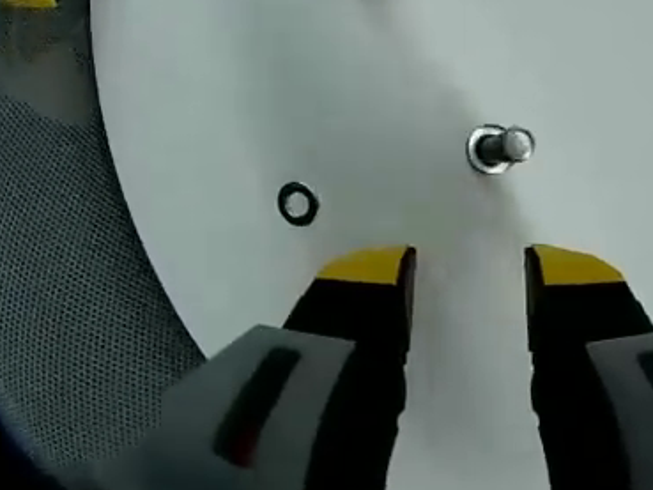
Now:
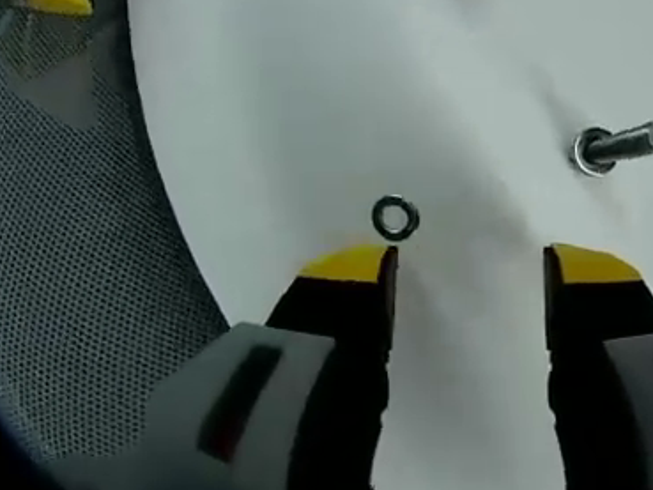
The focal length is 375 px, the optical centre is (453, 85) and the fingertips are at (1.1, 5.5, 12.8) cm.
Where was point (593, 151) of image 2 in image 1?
[485, 149]
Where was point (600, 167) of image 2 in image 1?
[491, 165]
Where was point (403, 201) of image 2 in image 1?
[304, 188]
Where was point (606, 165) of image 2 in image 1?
[493, 164]
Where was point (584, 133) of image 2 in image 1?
[479, 130]
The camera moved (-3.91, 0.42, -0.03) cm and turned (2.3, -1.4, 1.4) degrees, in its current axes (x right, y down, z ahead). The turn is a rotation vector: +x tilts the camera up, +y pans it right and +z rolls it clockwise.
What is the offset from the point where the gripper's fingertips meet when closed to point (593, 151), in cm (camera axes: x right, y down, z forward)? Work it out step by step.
In image 1: (485, 149)
Lens distortion: too large to triangulate
Depth by eye ≈ 13.8 cm
Right of the camera ≈ 5.5 cm
Down from the camera ≈ 2.6 cm
Offset = (right, down, depth) - fingertips = (5.5, 2.6, 13.8) - (1.1, 5.5, 12.8) = (4.4, -2.9, 1.0) cm
Between the fingers? no
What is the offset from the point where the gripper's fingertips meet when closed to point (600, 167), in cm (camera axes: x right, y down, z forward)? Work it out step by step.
In image 1: (491, 165)
Lens distortion: too large to triangulate
Depth by eye ≈ 14.3 cm
Right of the camera ≈ 6.1 cm
Down from the camera ≈ 3.4 cm
Offset = (right, down, depth) - fingertips = (6.1, 3.4, 14.3) - (1.1, 5.5, 12.8) = (5.0, -2.1, 1.5) cm
Between the fingers? no
